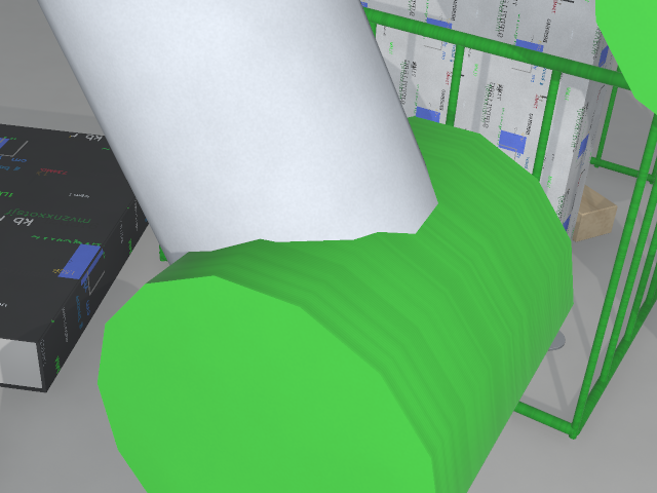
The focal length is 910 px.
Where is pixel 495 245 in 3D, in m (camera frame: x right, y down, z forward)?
(0.049, 0.000, 0.265)

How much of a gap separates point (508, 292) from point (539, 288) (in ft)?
0.06

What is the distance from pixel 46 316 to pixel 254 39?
0.32 m

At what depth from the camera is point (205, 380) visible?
24.1 cm

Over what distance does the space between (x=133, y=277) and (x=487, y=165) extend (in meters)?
0.36

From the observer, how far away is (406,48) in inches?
23.86

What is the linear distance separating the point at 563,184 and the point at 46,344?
0.33 metres

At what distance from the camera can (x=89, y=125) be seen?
79.0cm

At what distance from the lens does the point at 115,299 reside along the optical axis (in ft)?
1.90

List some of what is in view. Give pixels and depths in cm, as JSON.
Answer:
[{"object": "book", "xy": [22, 241], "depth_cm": 56.4}]

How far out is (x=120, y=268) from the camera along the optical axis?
0.61 metres

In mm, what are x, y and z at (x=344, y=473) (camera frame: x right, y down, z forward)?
(4, 58, 231)

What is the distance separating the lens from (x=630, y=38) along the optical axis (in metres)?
0.25

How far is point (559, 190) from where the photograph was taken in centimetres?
59.3

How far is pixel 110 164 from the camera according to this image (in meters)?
0.66

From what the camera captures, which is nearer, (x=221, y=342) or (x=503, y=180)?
(x=221, y=342)
